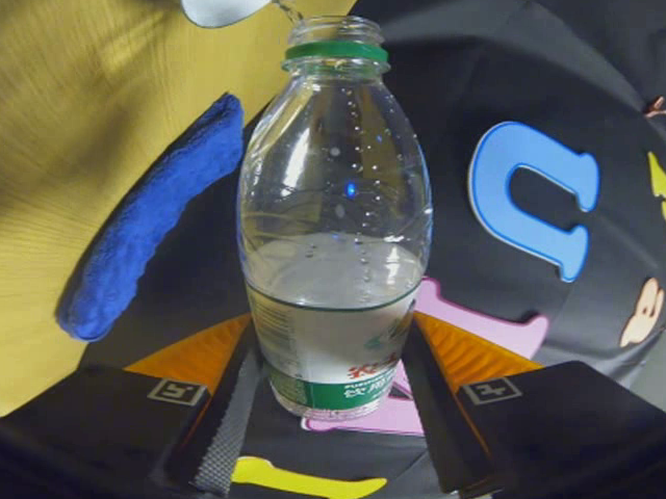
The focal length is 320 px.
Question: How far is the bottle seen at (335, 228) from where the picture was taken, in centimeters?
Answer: Estimated at 8.9 cm.

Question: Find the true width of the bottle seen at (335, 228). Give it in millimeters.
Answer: Approximately 63 mm.

